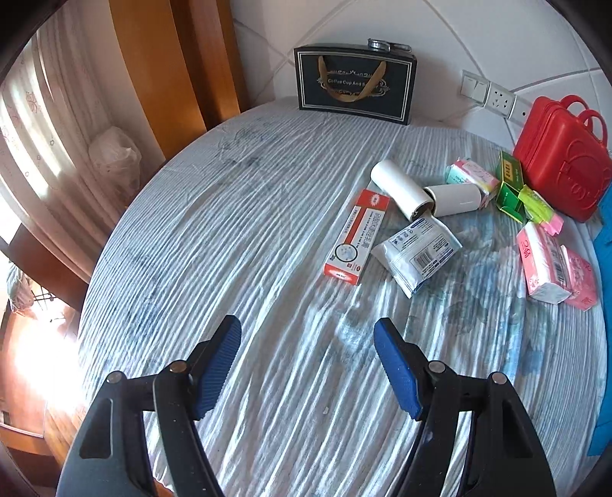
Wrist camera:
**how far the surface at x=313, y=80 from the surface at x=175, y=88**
About 43.9 cm

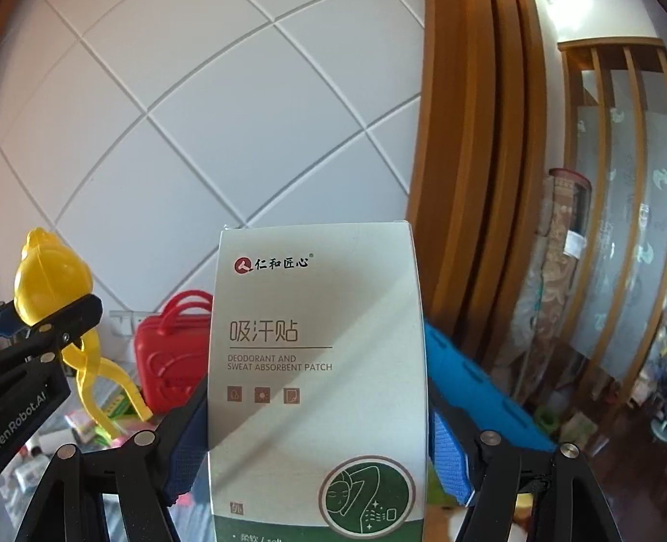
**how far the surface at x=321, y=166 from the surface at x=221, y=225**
About 30.6 cm

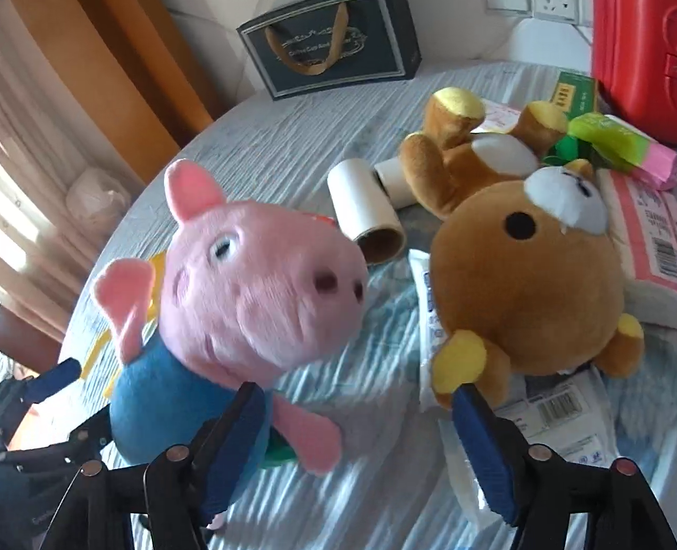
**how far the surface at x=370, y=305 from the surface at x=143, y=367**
About 16.4 cm

